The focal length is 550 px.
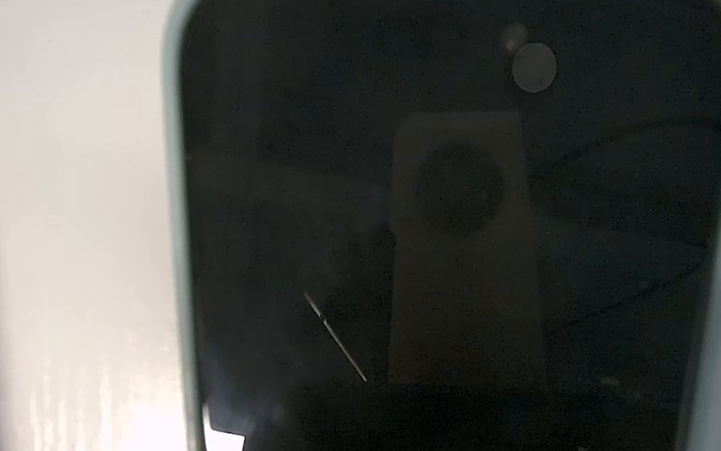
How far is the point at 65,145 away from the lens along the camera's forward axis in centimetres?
9.4

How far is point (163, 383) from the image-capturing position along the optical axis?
95mm

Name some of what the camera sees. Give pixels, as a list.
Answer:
- mint-cased phone (455, 331)

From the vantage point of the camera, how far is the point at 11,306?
0.326 ft

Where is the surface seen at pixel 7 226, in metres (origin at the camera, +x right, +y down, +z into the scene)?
(-0.058, 0.001, 0.097)

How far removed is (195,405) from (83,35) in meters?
0.054

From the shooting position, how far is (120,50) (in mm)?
90

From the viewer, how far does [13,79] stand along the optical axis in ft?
0.309

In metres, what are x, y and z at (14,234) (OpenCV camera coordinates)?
(-0.057, 0.002, 0.097)

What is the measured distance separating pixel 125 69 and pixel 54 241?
29 millimetres

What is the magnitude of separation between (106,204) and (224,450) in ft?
0.138

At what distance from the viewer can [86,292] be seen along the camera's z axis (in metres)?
0.096

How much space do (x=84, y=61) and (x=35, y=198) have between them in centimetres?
2.2

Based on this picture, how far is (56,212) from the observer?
9.5 centimetres

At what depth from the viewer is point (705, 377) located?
7.8 centimetres
